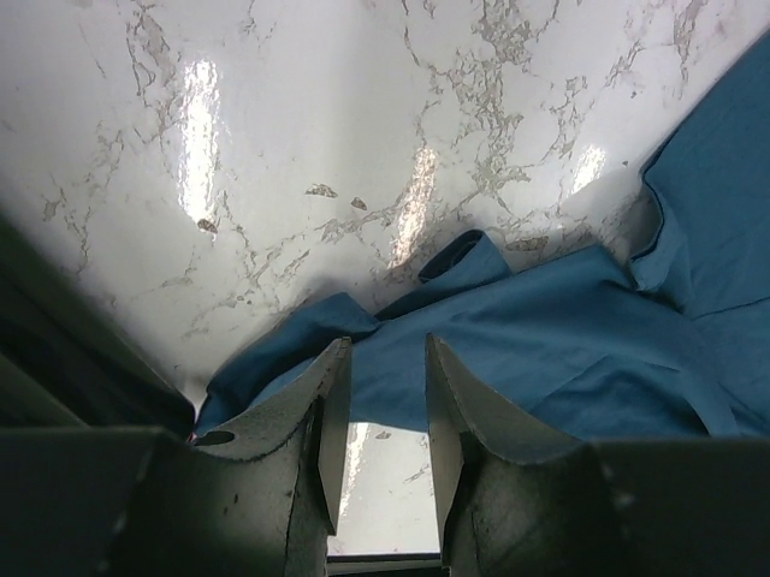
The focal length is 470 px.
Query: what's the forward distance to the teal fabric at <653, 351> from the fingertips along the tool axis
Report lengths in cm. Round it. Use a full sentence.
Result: Depth-wise, along the approach, the teal fabric at <653, 351> lies in front of the fingers by 7 centimetres.
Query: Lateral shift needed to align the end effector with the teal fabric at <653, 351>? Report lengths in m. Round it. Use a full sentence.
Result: The lateral offset of the teal fabric at <653, 351> from the gripper fingertips is 0.16 metres to the right.
